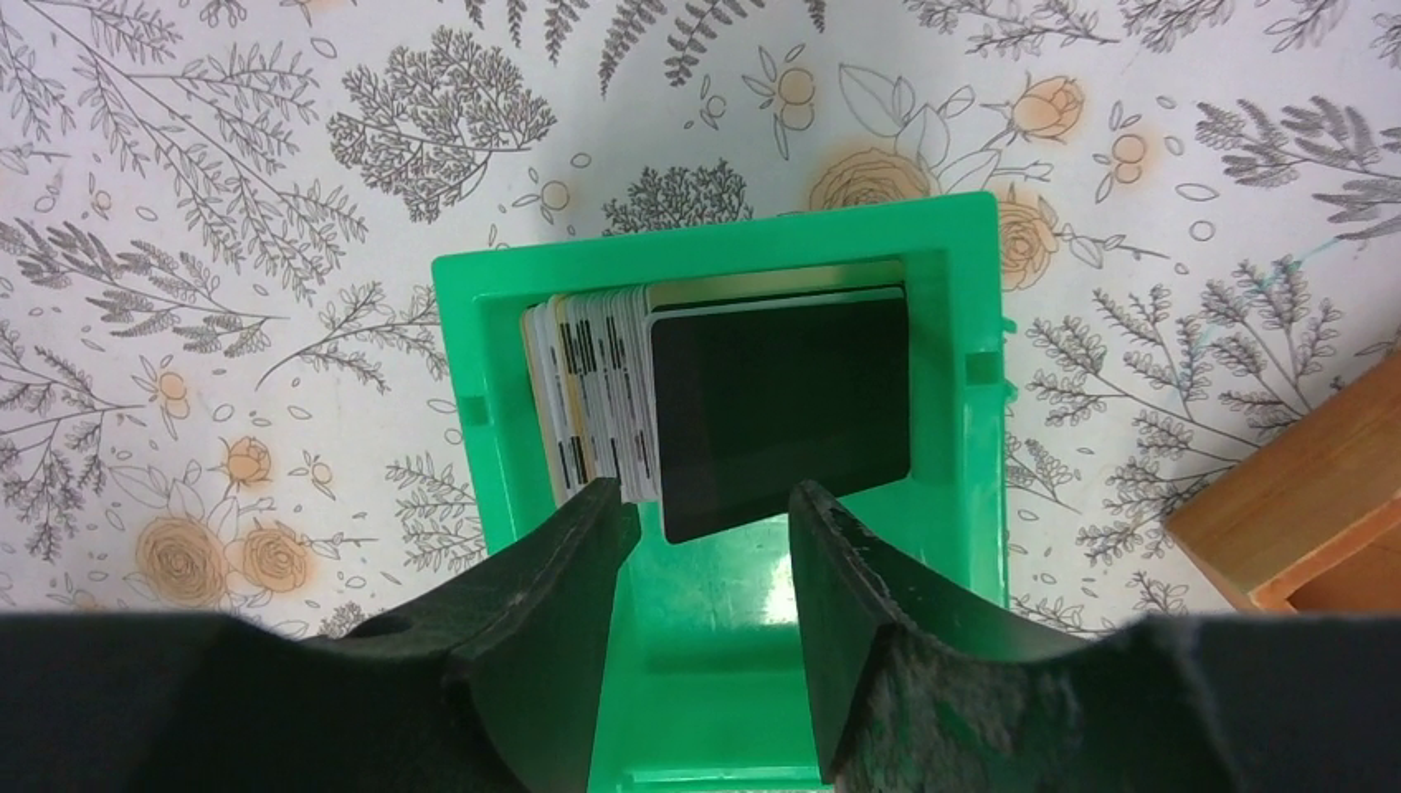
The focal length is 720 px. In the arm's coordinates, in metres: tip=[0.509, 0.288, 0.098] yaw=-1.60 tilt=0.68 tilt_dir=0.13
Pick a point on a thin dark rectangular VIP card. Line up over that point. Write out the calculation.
Thin dark rectangular VIP card: at (780, 387)
Where the gripper would land: (719, 455)
Error right in the image: about 0.014 m
Error up in the image: about 0.015 m
Image right, in the arm's axes = (cos(yaw), sin(yaw)) = (cos(-1.60), sin(-1.60)) = (-0.029, -1.000)
Image up, in the arm's axes = (-sin(yaw), cos(yaw)) = (1.000, -0.029)
Move = error right * image right + error up * image up = 0.014 * (-0.029, -1.000) + 0.015 * (1.000, -0.029) = (0.015, -0.014) m
New position = tip + move = (0.509, 0.288) + (0.015, -0.014) = (0.524, 0.274) m
Distance to move = sqrt(0.015^2 + (-0.014)^2) = 0.021 m
Lined up to begin with (within 0.02 m)? 0.021 >= 0.02, so no
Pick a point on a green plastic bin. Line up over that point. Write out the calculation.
Green plastic bin: at (702, 709)
Where the gripper would land: (719, 455)
Error right in the image: about -0.012 m
Error up in the image: about -0.101 m
Image right, in the arm's axes = (cos(yaw), sin(yaw)) = (cos(-1.60), sin(-1.60)) = (-0.029, -1.000)
Image up, in the arm's axes = (-sin(yaw), cos(yaw)) = (1.000, -0.029)
Move = error right * image right + error up * image up = -0.012 * (-0.029, -1.000) + (-0.101) * (1.000, -0.029) = (-0.101, 0.015) m
New position = tip + move = (0.509, 0.288) + (-0.101, 0.015) = (0.408, 0.303) m
Distance to move = sqrt((-0.101)^2 + 0.015^2) = 0.102 m
Lined up to begin with (within 0.02 m)? 0.102 >= 0.02, so no
